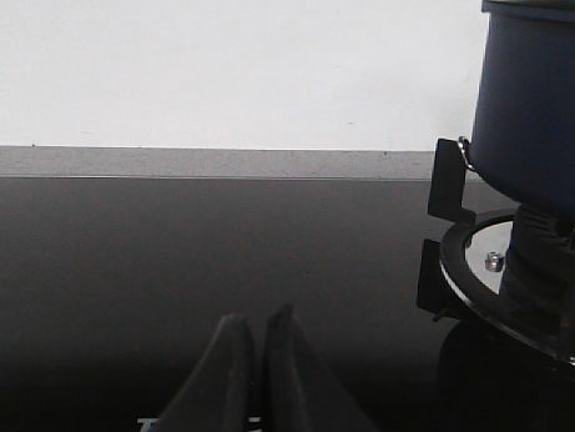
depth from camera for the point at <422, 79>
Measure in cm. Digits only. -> 55.1
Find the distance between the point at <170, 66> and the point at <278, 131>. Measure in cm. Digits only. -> 11.3
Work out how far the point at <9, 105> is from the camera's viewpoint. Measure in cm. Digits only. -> 52.8
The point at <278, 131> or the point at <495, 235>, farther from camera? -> point at <278, 131>
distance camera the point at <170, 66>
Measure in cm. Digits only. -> 52.7
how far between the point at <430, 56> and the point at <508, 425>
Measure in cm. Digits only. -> 37.3
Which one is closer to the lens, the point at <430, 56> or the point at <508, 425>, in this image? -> point at <508, 425>
